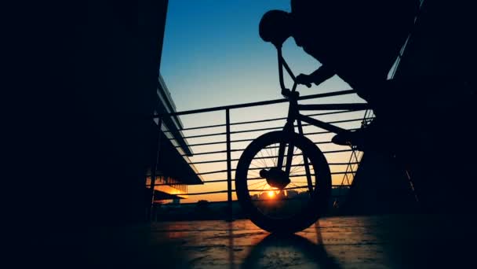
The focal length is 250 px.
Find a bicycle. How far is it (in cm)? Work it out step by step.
Location: (287, 172)
Endpoints: (273, 230), (307, 86)
Size in the image = sqrt((307 - 273)^2 + (230 - 86)^2) = 148 px
Real size: about 89.2 cm
Distance from the camera = focal length * real size / size in the image = 250 * 89.2 / 148 = 150.7 cm
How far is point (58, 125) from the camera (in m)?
1.633
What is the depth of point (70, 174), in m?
1.720
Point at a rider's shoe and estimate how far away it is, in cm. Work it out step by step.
Location: (358, 137)
Endpoints: (332, 141), (377, 131)
Size in the image = sqrt((377 - 332)^2 + (141 - 131)^2) = 46 px
Real size: about 24.4 cm
Distance from the camera = focal length * real size / size in the image = 250 * 24.4 / 46 = 132.6 cm
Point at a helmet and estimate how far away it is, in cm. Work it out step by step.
Location: (274, 27)
Endpoints: (270, 42), (281, 10)
Size in the image = sqrt((281 - 270)^2 + (42 - 10)^2) = 34 px
Real size: about 18.3 cm
Distance from the camera = focal length * real size / size in the image = 250 * 18.3 / 34 = 134.6 cm
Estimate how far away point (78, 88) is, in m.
1.759
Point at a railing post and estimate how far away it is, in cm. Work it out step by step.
Location: (228, 166)
Endpoints: (227, 108), (230, 220)
Size in the image = sqrt((230 - 227)^2 + (220 - 108)^2) = 112 px
Real size: about 102.0 cm
Distance from the camera = focal length * real size / size in the image = 250 * 102.0 / 112 = 227.7 cm
